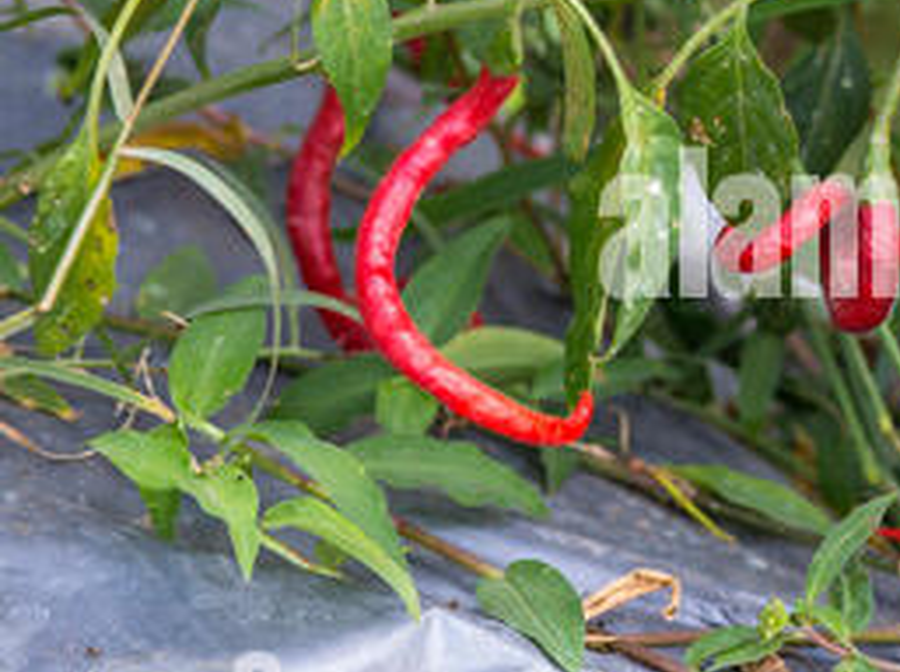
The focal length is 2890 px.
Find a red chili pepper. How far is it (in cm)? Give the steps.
Pixel: (393, 306)
Edge pixels: (414, 141), (474, 421)
Size in the image = √((474 − 414)² + (421 − 141)²) = 286 px
Real size ≈ 7.6 cm
Distance from the camera = focal length × real size ÷ size in the image = 2890 × 7.6 ÷ 286 = 76.8 cm
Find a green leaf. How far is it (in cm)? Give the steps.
Pixel: (646, 211)
Edge pixels: (618, 351), (653, 103)
Size in the image = √((653 − 618)² + (351 − 103)²) = 250 px
Real size ≈ 6.3 cm
Distance from the camera = focal length × real size ÷ size in the image = 2890 × 6.3 ÷ 250 = 72.8 cm
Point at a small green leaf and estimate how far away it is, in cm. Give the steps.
Pixel: (57, 239)
Edge pixels: (64, 351), (82, 131)
Size in the image = √((82 − 64)² + (351 − 131)²) = 221 px
Real size ≈ 5.7 cm
Distance from the camera = focal length × real size ÷ size in the image = 2890 × 5.7 ÷ 221 = 74.5 cm
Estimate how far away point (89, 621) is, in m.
0.749
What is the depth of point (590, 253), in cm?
74.4
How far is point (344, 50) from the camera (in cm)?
72.3
